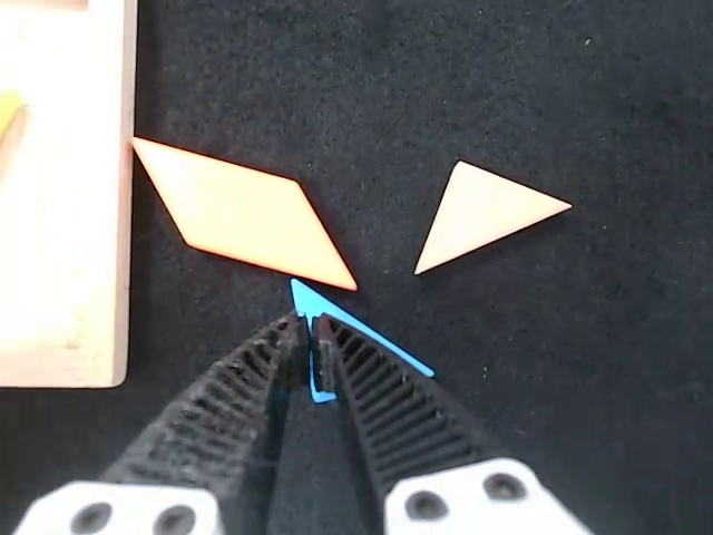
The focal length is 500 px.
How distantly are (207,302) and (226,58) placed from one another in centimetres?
7.3

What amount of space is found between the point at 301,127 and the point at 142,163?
0.048 metres

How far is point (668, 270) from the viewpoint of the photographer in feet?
0.500

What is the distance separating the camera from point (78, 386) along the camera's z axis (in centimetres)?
14.1

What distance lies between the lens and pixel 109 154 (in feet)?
0.480

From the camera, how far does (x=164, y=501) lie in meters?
0.074

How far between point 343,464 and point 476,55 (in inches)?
5.05

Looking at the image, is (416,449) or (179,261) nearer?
(416,449)

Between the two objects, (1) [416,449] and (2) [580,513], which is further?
(2) [580,513]

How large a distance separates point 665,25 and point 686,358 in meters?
0.103

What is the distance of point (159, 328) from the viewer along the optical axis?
146 millimetres

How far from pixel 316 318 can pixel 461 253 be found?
46mm

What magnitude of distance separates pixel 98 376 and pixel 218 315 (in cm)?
3.6

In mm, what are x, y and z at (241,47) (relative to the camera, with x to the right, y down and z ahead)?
(-33, -64, 153)

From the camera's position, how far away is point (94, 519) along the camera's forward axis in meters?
0.072

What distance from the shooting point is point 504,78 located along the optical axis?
155mm

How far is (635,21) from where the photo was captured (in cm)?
15.8

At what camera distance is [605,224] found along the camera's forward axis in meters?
0.153

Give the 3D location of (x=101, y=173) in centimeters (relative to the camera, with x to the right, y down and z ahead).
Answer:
(-7.1, -2.5, 14.6)

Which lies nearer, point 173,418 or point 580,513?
point 173,418

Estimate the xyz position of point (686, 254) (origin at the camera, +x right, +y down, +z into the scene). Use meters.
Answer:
(0.101, -0.002, 0.153)
